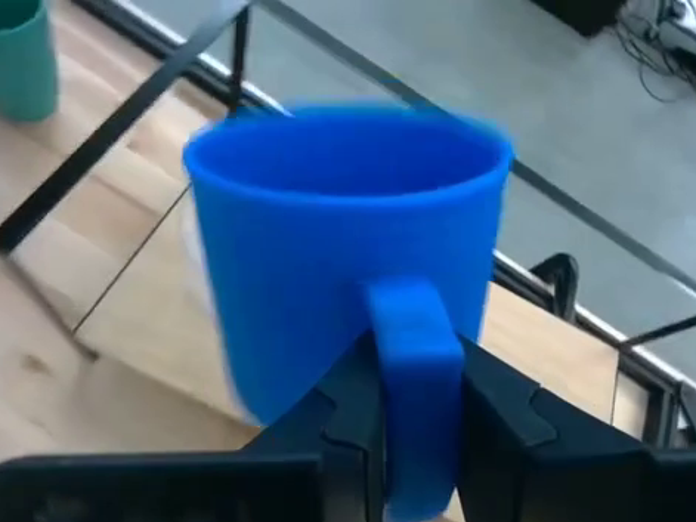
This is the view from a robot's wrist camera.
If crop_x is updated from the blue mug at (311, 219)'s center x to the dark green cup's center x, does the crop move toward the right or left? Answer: Left.
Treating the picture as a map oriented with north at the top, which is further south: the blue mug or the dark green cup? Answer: The blue mug.
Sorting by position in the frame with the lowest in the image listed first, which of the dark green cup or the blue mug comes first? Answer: The blue mug.
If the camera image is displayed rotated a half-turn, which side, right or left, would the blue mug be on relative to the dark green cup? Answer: Left.
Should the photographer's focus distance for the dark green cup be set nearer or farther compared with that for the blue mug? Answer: Farther.
